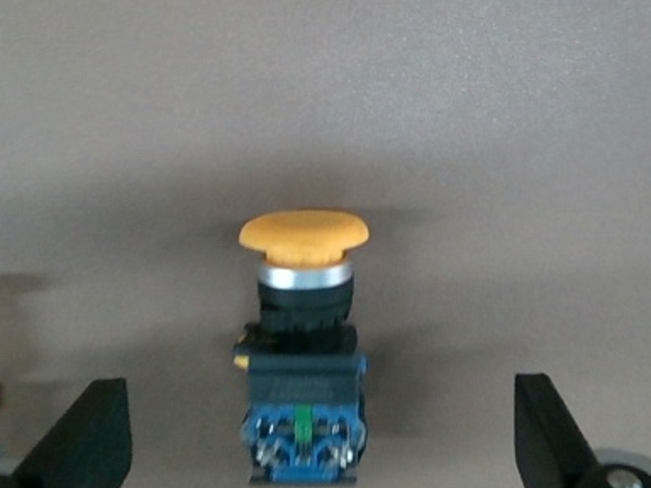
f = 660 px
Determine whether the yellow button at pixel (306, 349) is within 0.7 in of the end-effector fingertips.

No.

